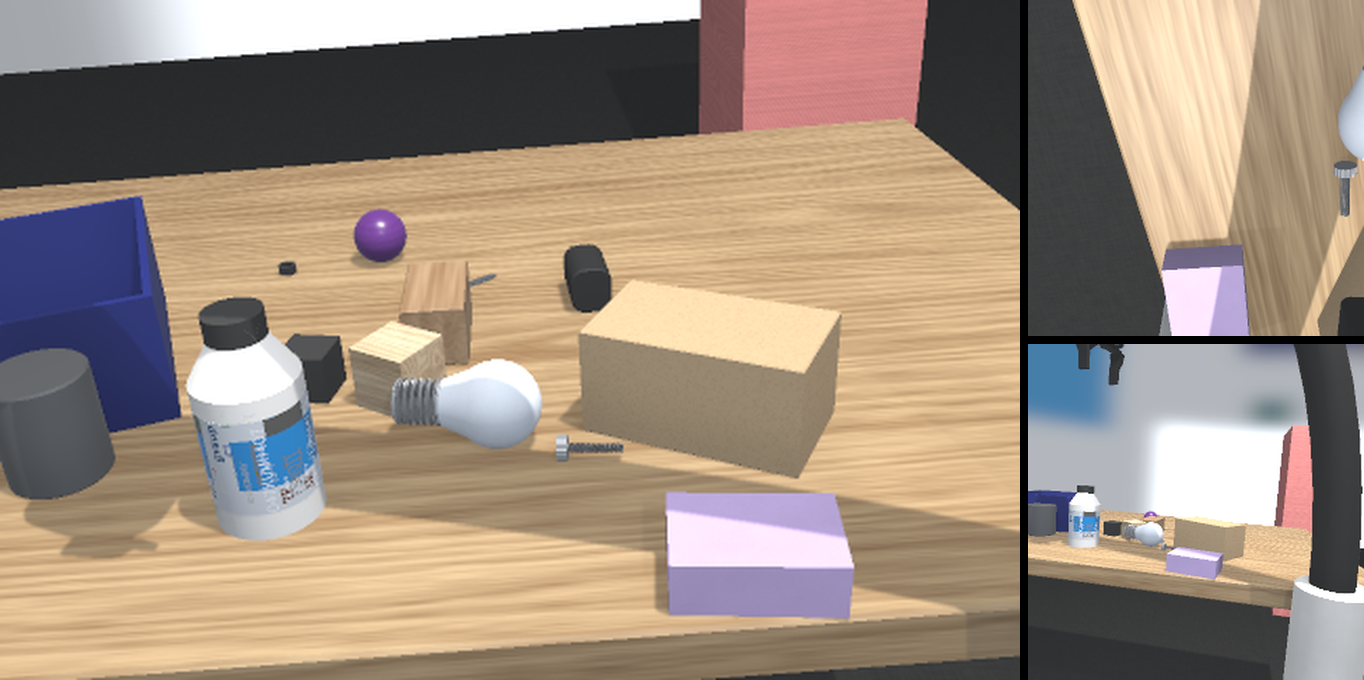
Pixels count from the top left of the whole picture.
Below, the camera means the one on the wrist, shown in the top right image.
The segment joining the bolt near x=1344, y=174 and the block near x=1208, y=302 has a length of 0.120 m.
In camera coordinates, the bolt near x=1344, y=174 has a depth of 0.376 m.
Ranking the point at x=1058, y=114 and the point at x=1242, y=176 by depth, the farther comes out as the point at x=1058, y=114.
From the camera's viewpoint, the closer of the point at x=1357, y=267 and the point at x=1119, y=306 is the point at x=1357, y=267.
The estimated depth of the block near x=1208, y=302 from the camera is 0.404 m.
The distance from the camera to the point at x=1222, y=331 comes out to 0.413 m.
